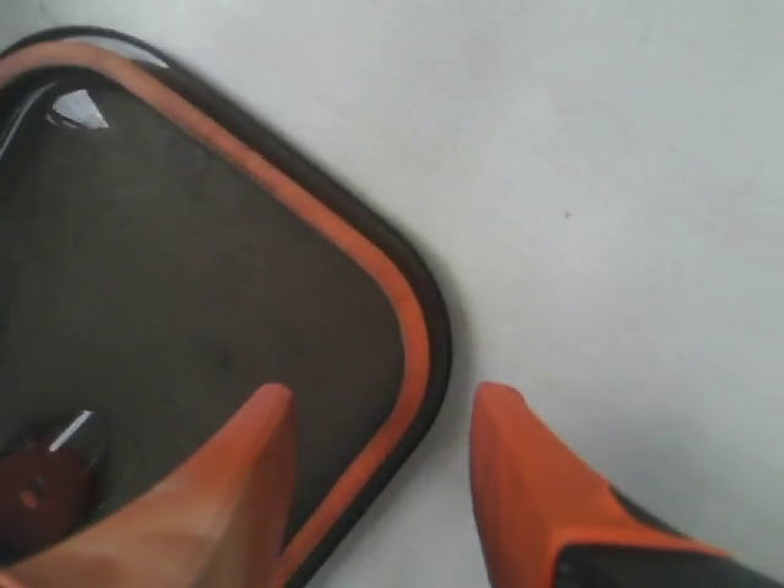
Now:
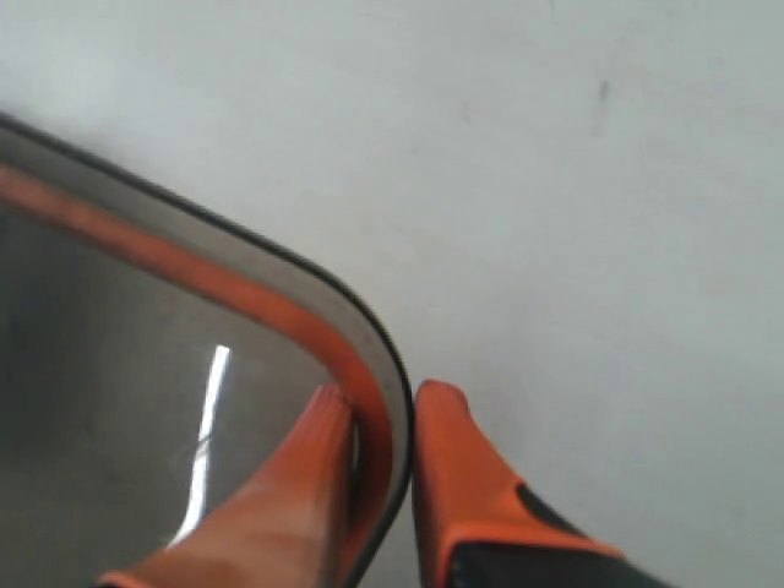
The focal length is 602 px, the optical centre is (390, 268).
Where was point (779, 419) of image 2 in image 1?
out of view
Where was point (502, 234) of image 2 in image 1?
[705, 95]
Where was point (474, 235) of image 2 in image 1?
[652, 91]
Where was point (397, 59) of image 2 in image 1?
out of view
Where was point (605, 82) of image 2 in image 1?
out of view
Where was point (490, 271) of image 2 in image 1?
[668, 159]
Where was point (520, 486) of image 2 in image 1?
on the gripper
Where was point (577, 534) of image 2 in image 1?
on the gripper
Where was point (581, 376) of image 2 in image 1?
[783, 354]
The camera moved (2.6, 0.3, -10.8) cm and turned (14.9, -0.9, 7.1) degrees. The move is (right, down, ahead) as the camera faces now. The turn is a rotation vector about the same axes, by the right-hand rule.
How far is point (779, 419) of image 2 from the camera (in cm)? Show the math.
In image 1: out of view, so can't triangulate
Depth by eye ≈ 23.5 cm
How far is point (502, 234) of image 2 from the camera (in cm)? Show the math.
In image 1: (705, 95)
Lens distortion: small
Corrected for the turn = (705, 95) rotated by (-14.9, 0.9, -7.1) degrees = (689, 219)
Disparity in x = 689 − 502 = 187 px
Pixels from centre = 689 − 390 = 299 px
Depth = (focal length × move right − pixels from centre × move ahead) ÷ disparity = (602 × 2.6 − 299 × (-10.8)) ÷ 187 = (1565.2 − (-3229.2)) ÷ 187 = 4794.4 ÷ 187 = 25.6 cm
